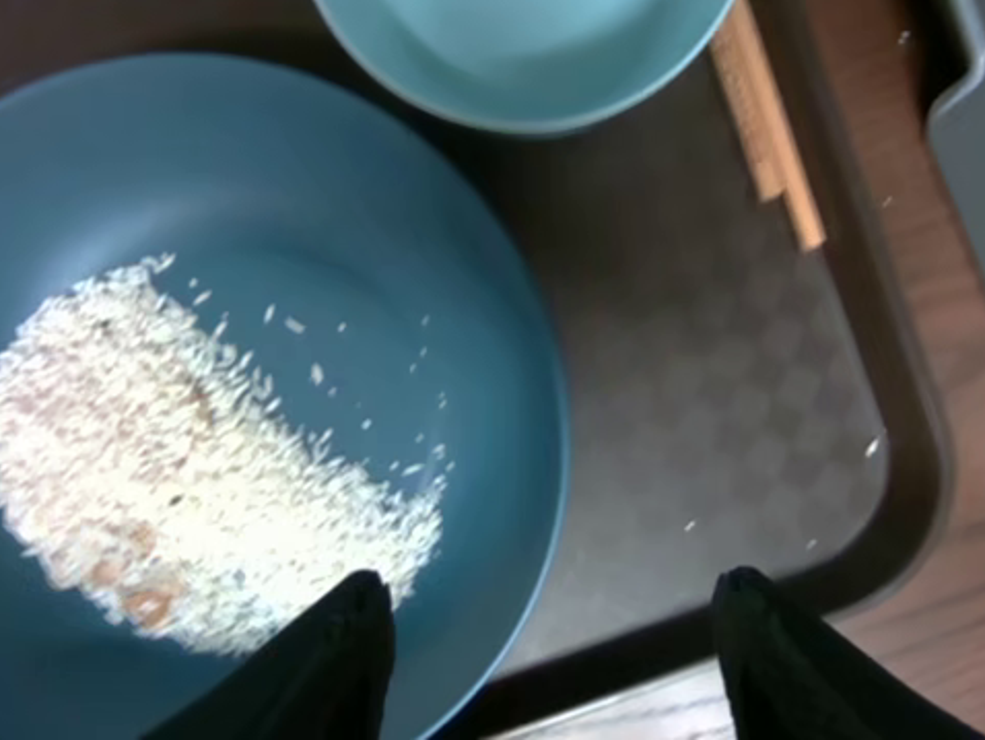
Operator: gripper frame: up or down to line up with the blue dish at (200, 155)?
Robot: In the gripper frame, the vertical direction toward the blue dish at (200, 155) is up.
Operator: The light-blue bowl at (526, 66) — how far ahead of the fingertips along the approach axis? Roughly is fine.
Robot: 0.16 m from the fingertips.
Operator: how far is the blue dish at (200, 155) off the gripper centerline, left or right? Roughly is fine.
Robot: Around 0.10 m left.
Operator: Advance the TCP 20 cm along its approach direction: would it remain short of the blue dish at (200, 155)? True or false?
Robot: False.
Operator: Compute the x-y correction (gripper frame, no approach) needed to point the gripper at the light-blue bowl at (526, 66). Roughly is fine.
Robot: It's 0.01 m left and 0.07 m up in the gripper's frame.
